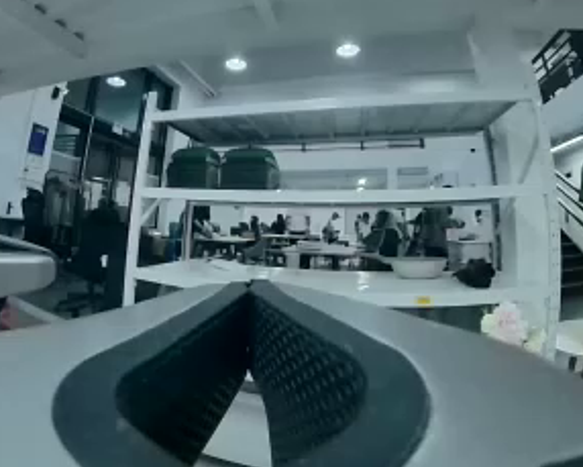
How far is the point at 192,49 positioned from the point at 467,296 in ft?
8.08

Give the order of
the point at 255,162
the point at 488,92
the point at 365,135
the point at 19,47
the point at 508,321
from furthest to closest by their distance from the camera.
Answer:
the point at 19,47
the point at 365,135
the point at 255,162
the point at 488,92
the point at 508,321

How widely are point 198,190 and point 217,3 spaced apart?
60.47 inches

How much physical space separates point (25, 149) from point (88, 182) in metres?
1.57

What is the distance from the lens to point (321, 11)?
182.1 cm

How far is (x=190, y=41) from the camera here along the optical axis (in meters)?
2.04

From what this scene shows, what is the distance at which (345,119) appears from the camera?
1584mm

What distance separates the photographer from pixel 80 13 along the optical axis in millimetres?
1740

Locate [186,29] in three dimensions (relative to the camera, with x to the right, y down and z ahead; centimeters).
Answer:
(-84.8, -162.9, 202.8)

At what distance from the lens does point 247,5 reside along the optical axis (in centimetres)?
184.9

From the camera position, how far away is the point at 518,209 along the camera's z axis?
159.6 cm

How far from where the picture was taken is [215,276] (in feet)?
5.24

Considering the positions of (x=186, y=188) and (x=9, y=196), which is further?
(x=9, y=196)

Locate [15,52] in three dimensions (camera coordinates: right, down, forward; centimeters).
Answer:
(-309.1, -179.6, 218.6)

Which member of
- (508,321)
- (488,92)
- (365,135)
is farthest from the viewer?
(365,135)

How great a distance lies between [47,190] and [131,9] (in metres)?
3.47

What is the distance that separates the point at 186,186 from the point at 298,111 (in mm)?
730

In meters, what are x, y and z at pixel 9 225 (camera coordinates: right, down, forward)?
(-3.656, 0.166, 3.176)

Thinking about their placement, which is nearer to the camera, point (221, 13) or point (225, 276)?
point (225, 276)

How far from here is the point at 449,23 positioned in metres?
1.72

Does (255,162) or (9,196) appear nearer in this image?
(255,162)

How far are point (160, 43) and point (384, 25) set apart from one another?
1845mm

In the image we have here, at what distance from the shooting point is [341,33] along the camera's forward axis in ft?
6.13
